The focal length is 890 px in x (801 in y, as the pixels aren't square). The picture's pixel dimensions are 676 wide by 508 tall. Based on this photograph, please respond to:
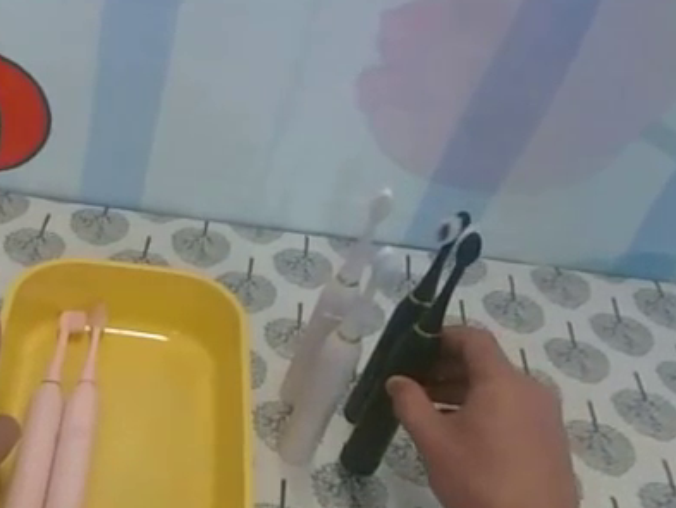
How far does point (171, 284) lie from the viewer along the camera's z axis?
63.2 centimetres

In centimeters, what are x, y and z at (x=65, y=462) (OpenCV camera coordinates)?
(-16.5, 14.1, 52.7)

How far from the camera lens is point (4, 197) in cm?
71.9

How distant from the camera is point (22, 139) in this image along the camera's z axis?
2.284ft

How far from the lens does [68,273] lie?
1.993 feet

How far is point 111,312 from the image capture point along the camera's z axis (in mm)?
627

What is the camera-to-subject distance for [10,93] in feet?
2.184

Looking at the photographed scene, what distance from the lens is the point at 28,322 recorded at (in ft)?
1.973

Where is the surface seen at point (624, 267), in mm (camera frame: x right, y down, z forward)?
(242, 11, 857)

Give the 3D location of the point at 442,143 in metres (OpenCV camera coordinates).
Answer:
(0.078, -0.099, 0.742)

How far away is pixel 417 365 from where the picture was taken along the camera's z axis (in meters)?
0.542

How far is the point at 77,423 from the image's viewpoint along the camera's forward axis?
0.549 meters
